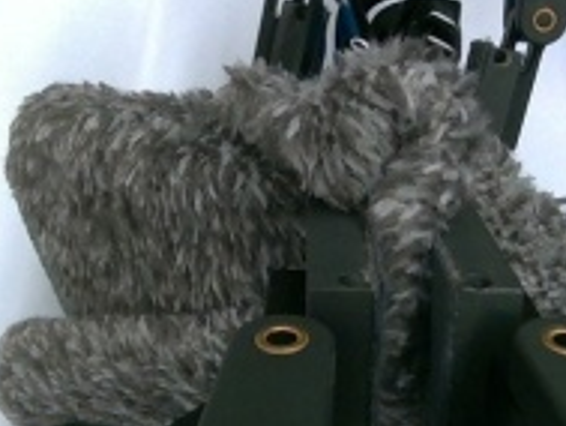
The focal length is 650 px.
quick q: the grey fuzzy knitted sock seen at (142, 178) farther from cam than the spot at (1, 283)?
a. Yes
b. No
b
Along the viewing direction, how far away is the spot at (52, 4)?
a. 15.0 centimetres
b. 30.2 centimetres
b
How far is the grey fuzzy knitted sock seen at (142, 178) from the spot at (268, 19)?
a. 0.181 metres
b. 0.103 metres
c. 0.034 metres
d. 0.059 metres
d
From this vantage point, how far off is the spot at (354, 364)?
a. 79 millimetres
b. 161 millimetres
a
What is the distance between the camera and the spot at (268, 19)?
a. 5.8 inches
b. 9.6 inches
a
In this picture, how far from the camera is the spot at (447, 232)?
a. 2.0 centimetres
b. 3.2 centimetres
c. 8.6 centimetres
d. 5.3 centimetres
c
